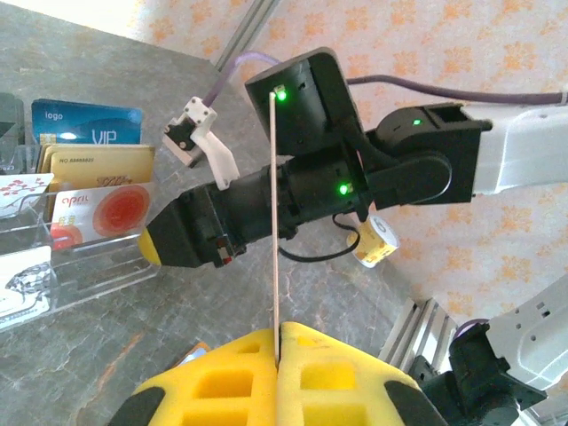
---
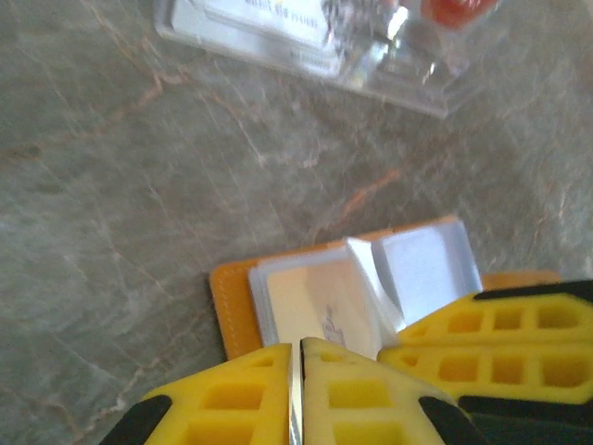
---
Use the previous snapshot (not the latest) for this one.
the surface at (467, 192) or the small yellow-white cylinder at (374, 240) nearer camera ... the surface at (467, 192)
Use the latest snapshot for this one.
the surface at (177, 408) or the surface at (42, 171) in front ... the surface at (177, 408)
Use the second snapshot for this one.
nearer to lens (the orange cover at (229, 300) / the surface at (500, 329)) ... the surface at (500, 329)
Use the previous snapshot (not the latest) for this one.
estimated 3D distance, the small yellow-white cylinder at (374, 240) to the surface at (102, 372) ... 47.0 cm
